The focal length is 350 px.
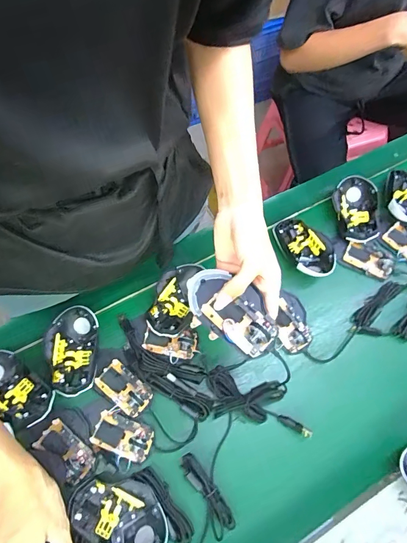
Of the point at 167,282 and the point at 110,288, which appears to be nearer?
the point at 167,282

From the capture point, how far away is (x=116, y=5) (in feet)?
0.68

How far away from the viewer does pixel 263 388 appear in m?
0.50

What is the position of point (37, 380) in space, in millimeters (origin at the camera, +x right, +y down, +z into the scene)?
(-234, 153, 499)

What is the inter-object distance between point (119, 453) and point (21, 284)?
25.5 cm

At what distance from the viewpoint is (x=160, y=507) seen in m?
0.44

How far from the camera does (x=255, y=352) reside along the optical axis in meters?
0.38

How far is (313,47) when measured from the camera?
781 mm

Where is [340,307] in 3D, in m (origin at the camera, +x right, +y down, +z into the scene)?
(0.222, 0.058, 0.581)

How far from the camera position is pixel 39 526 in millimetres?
390

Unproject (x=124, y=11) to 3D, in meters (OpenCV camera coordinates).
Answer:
(-0.049, -0.159, 0.212)

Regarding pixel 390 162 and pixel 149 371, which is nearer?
pixel 149 371

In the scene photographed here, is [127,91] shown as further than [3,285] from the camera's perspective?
No

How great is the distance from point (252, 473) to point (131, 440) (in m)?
0.19

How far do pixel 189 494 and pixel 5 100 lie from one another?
498mm

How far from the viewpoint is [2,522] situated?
39.1 centimetres

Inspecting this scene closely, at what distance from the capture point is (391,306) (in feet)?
1.86

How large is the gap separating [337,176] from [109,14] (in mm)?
571

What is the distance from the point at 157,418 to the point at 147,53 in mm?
439

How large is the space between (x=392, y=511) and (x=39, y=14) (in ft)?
2.06

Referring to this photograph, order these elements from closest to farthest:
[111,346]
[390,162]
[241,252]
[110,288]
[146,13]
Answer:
[146,13] < [241,252] < [111,346] < [110,288] < [390,162]

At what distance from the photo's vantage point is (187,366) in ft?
1.71

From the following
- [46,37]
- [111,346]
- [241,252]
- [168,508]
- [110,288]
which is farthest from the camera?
[110,288]
